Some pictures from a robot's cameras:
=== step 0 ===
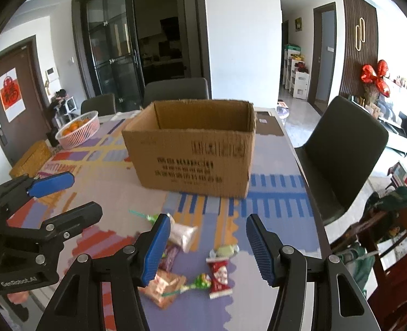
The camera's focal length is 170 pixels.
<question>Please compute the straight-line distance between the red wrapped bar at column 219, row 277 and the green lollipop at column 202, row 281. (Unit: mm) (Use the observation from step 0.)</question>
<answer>26 mm</answer>
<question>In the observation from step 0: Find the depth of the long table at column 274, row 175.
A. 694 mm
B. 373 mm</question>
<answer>B.</answer>
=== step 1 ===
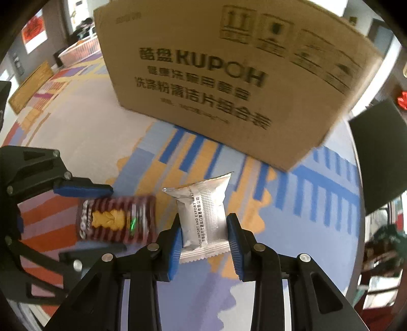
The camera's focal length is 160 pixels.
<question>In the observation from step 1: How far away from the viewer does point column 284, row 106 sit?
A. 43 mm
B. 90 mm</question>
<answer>B.</answer>
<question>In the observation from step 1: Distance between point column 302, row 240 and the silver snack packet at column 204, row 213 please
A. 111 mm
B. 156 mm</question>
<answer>A.</answer>
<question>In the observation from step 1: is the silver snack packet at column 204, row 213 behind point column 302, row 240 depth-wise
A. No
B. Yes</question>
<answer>A.</answer>
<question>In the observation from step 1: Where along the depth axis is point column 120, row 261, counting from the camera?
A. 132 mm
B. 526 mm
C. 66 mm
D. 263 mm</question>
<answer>C.</answer>
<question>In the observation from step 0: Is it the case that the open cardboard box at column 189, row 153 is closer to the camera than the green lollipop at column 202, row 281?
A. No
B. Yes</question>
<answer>A.</answer>
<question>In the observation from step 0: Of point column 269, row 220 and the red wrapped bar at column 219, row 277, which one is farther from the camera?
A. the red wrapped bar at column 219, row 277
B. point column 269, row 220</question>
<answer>B.</answer>
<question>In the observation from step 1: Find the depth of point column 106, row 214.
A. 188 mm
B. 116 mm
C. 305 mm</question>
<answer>B.</answer>
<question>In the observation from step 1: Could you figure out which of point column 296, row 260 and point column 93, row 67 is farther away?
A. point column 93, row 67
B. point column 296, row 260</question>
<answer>A.</answer>
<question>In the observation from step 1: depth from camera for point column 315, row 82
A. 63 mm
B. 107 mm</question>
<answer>A.</answer>
